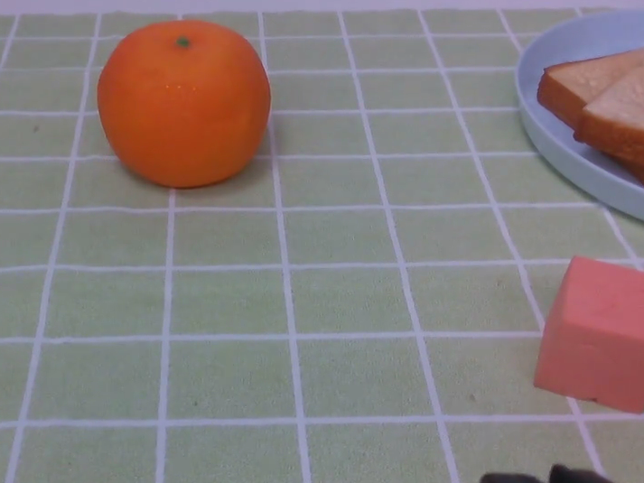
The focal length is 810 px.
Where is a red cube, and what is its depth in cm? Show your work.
Position in the image: (607, 332)
Edge pixels: (594, 401), (629, 267)
Size in pixels = √((629 - 594)² + (401 - 267)²) = 138 px
True size ≈ 4.7 cm
Distance from the camera = focal length × true size / size in pixels = 810 × 4.7 / 138 = 27.6 cm
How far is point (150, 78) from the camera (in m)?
0.332
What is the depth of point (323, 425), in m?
0.274
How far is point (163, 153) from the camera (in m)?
0.343
